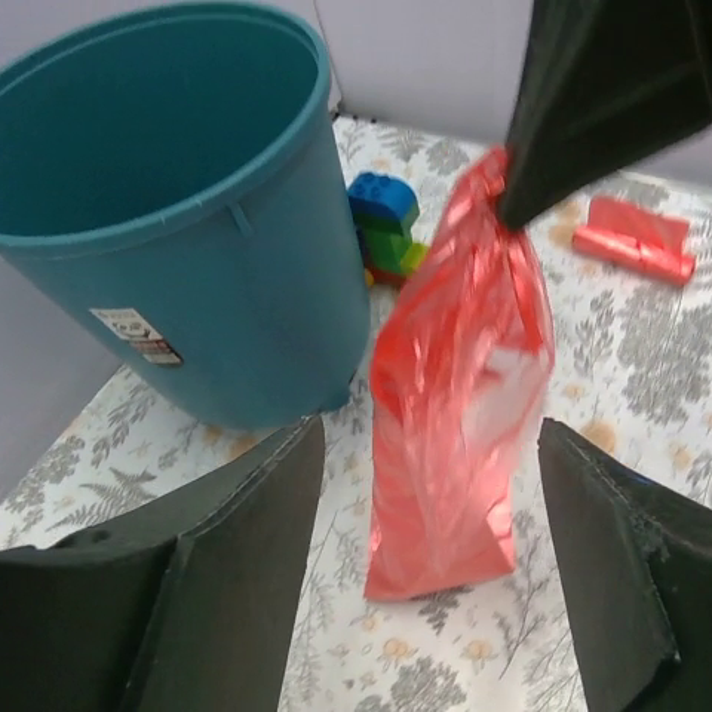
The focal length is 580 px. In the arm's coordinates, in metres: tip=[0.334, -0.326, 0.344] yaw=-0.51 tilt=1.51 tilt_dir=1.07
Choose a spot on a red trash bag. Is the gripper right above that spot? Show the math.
Red trash bag: pixel (463, 359)
Spot straight below the gripper: (486, 653)
Offset right in the image ≈ 0.006 m (measured parallel to the ground, though from here the point appears left of the landing spot)
Offset up in the image ≈ 0.056 m
Image right, in the arm's axes = (cos(yaw), sin(yaw)) = (cos(-0.51), sin(-0.51)) = (0.873, -0.488)
Image up, in the arm's axes = (-sin(yaw), cos(yaw)) = (0.488, 0.873)
Move = offset right × image right + offset up × image up = 0.006 × (0.873, -0.488) + 0.056 × (0.488, 0.873) = (0.033, 0.046) m
Target = tip + move = (0.334, -0.326) + (0.033, 0.046) = (0.367, -0.280) m
Distance to move = √(0.033² + 0.046²) = 0.057 m
Lined up (within 0.02 m)? 0.057 ≥ 0.02, so no
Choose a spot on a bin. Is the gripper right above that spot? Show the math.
Bin: pixel (159, 184)
Spot straight below the gripper: (486, 653)
Offset right in the image ≈ -0.255 m
Offset up in the image ≈ 0.334 m
Image right, in the arm's axes = (cos(yaw), sin(yaw)) = (cos(-0.51), sin(-0.51)) = (0.873, -0.488)
Image up, in the arm's axes = (-sin(yaw), cos(yaw)) = (0.488, 0.873)
Move = offset right × image right + offset up × image up = -0.255 × (0.873, -0.488) + 0.334 × (0.488, 0.873) = (-0.060, 0.416) m
Target = tip + move = (0.334, -0.326) + (-0.060, 0.416) = (0.274, 0.090) m
Distance to move = √((-0.060)² + 0.416²) = 0.420 m
Lined up (within 0.02 m)? 0.420 ≥ 0.02, so no
